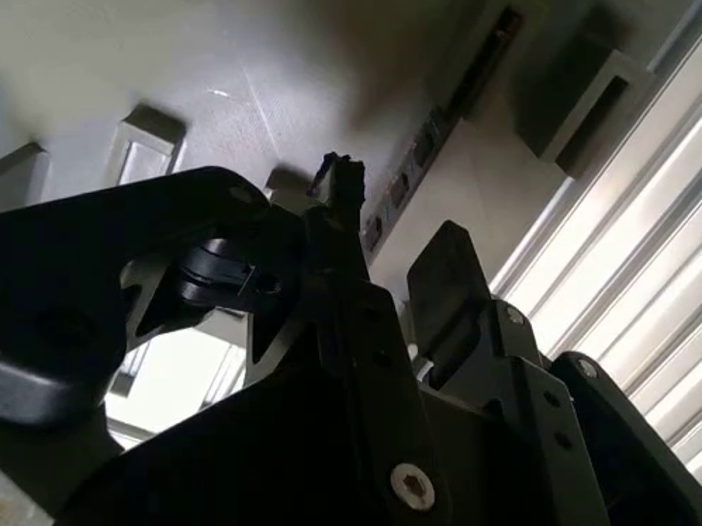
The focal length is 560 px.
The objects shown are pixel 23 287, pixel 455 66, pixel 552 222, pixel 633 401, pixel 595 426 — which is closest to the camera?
pixel 23 287

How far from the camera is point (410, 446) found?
68 millimetres

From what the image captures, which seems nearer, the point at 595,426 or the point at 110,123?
the point at 595,426

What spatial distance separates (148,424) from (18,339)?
0.682 ft

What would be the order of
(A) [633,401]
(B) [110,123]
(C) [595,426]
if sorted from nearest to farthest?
(C) [595,426] → (B) [110,123] → (A) [633,401]

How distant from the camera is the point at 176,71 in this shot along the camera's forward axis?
0.168 meters

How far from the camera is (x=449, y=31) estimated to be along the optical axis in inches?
6.38

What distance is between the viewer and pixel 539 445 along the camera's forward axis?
0.252 ft

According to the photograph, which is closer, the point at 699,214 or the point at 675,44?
the point at 675,44

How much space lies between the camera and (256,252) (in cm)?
11.1

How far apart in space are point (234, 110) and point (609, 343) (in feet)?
0.569

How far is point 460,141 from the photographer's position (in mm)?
177

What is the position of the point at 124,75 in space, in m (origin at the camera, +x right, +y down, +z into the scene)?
(-0.069, -0.057, 0.169)

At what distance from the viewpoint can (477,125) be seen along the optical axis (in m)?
0.175

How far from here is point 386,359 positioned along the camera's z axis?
83mm

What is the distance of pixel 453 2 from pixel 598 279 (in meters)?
0.118

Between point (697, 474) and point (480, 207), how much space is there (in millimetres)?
191

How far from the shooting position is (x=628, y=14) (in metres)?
0.159

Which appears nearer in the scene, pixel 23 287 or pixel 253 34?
pixel 23 287

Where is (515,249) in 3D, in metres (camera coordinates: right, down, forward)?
(0.062, -0.005, 0.206)

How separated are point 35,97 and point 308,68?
8.5cm

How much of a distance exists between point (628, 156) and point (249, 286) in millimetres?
145

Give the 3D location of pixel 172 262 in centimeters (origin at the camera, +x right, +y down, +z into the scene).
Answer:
(-3.1, 0.0, 9.7)
